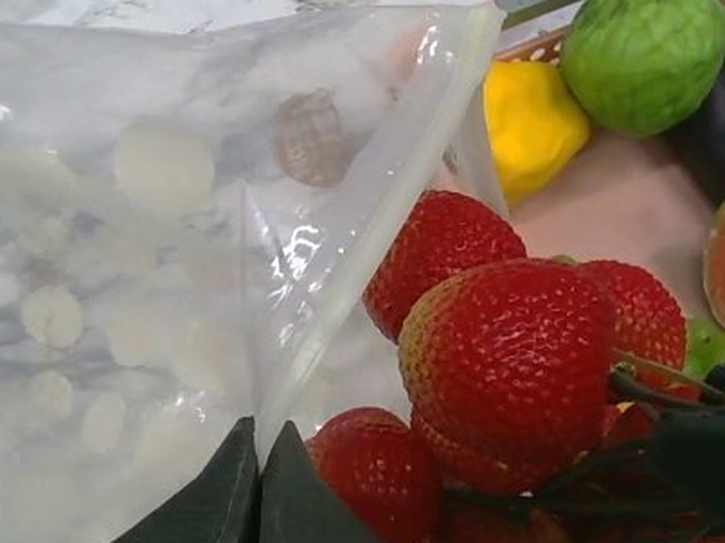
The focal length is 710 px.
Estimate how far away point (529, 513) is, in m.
0.16
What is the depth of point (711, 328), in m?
0.33
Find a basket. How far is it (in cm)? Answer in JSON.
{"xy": [623, 202], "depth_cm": 40.3}
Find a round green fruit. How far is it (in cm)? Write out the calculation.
Position in the image: (643, 49)
Edges: (576, 19), (711, 86)
Size in the image = sqrt((711 - 576)^2 + (86 - 19)^2) = 151 px
Actual size: about 7.1 cm
Depth = focal length * actual size / size in the image = 710 * 7.1 / 151 = 33.4 cm
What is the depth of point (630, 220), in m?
0.40
